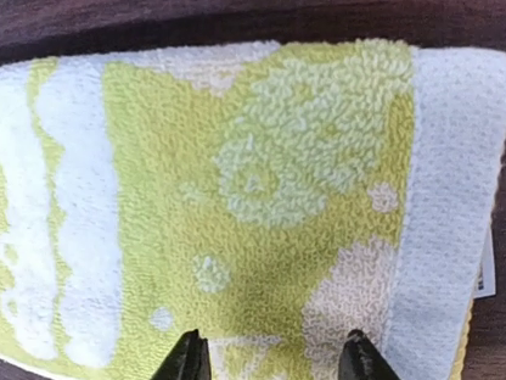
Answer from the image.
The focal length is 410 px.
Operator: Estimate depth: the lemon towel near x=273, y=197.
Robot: around 9.2 cm
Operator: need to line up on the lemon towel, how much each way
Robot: left: 0.0 cm and up: 3.6 cm
